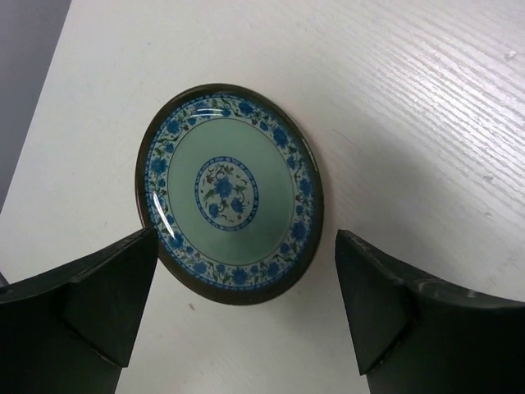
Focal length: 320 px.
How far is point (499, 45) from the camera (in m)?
0.16
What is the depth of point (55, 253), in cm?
35.1
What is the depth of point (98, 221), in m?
0.31
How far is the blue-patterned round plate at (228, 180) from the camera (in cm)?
22.6
